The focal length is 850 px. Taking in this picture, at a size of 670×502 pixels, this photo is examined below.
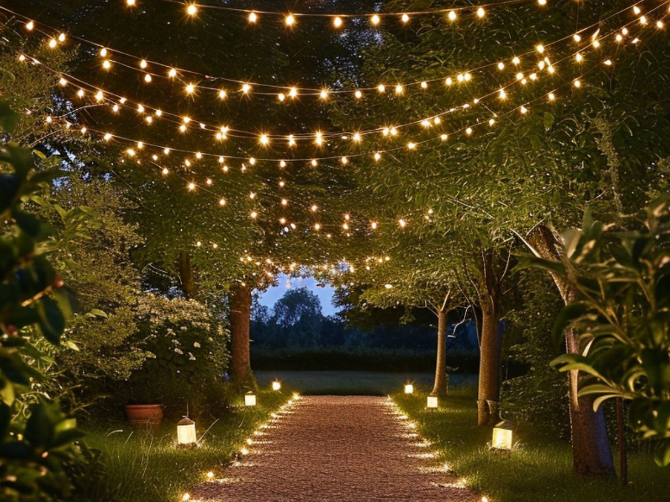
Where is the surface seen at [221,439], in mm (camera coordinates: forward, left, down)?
(11341, 1502, 2508)

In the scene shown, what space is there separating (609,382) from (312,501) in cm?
413

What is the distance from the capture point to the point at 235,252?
55.6 ft

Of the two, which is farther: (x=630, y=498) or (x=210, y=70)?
(x=210, y=70)

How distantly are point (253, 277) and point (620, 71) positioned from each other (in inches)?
559

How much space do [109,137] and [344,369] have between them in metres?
30.1

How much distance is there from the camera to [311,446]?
1150cm

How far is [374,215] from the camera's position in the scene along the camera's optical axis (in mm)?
18100

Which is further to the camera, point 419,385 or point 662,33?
point 419,385

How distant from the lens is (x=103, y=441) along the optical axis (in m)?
9.60

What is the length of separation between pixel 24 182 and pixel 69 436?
2.82 feet

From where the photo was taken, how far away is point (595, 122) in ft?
23.3

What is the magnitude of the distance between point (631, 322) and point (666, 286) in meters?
0.36

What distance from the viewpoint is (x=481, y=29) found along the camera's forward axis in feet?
27.9

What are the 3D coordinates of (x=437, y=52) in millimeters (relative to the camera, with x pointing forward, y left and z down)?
(8774, -1057, -2050)

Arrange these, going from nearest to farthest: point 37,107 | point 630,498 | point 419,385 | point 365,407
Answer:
point 630,498
point 37,107
point 365,407
point 419,385

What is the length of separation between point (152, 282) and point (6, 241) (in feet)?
65.5

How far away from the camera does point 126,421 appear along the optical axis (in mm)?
13534

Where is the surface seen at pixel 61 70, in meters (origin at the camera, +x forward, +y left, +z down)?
(9.40, 3.04, -2.00)

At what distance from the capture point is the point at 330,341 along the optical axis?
55.8 meters

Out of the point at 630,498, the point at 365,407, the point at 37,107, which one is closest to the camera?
the point at 630,498

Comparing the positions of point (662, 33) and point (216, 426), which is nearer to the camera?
point (662, 33)
